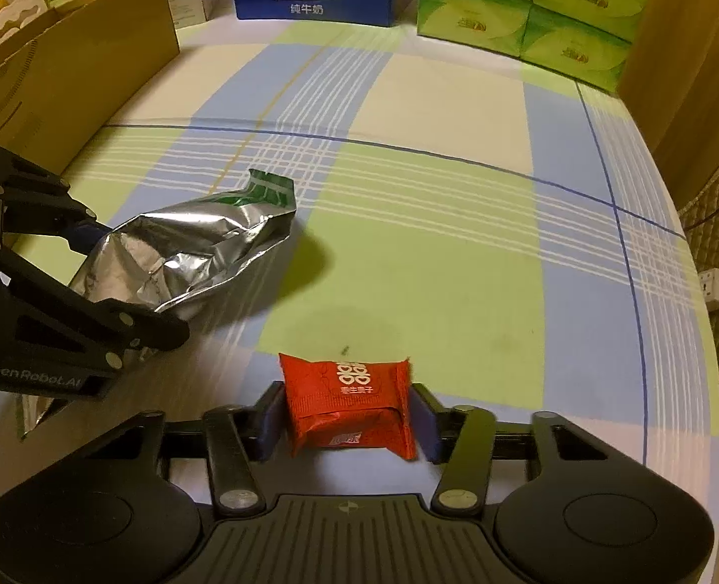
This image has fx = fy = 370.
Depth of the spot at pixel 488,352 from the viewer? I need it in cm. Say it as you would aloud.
Eighteen centimetres
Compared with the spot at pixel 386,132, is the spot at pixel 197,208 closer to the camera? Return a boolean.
True
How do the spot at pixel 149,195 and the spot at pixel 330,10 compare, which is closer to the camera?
The spot at pixel 149,195
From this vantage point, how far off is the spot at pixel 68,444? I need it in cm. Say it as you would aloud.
Fourteen centimetres
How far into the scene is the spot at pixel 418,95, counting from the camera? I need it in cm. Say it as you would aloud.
Thirty-one centimetres
